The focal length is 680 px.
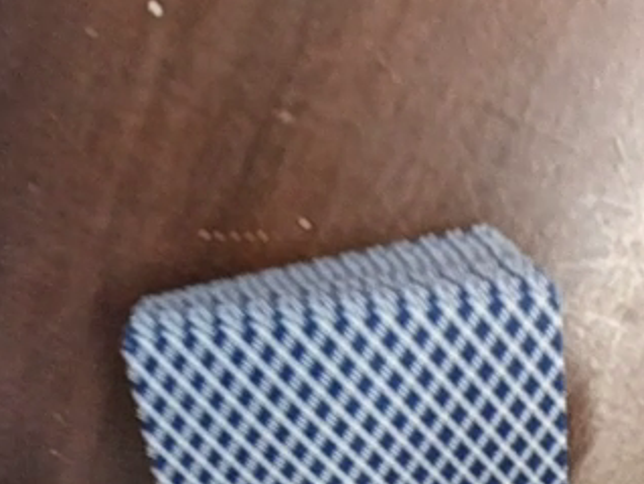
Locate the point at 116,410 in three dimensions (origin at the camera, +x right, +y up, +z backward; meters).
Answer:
(-0.037, -0.030, -0.117)

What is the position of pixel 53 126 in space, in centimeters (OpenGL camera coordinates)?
(-4.5, 1.9, -10.7)

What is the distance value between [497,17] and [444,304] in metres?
0.046

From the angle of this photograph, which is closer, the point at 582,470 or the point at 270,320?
the point at 270,320

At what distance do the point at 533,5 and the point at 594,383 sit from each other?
6.6 centimetres

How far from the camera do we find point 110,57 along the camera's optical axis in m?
0.104

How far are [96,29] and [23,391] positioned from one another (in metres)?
0.066

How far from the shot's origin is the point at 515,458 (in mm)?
95

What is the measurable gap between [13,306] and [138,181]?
0.034m

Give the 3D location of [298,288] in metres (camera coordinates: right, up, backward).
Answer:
(-0.003, -0.007, -0.099)

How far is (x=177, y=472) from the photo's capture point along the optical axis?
98 millimetres

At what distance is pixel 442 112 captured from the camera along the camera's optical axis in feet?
0.340

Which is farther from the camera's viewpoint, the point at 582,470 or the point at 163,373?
the point at 582,470

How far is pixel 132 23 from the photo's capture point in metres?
0.103

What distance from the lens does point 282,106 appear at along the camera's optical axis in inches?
4.12

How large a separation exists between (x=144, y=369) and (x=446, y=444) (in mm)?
45

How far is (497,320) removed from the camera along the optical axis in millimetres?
92

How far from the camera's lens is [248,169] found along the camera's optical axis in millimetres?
107

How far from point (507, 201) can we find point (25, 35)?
8.5 cm

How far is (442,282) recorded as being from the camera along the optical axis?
0.307 feet
